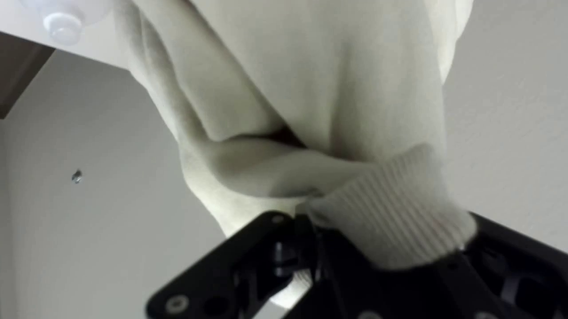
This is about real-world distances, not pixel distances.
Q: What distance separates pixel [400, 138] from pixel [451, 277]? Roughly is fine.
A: Estimated: 6 centimetres.
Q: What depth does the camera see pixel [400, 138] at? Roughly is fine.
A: I'd say 13 centimetres.
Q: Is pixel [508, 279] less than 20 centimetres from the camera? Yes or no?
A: yes
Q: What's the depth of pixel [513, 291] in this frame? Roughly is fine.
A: 10 centimetres, roughly.
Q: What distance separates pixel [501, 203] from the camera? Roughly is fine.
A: Depth: 63 centimetres.
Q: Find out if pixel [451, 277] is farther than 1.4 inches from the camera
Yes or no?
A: yes
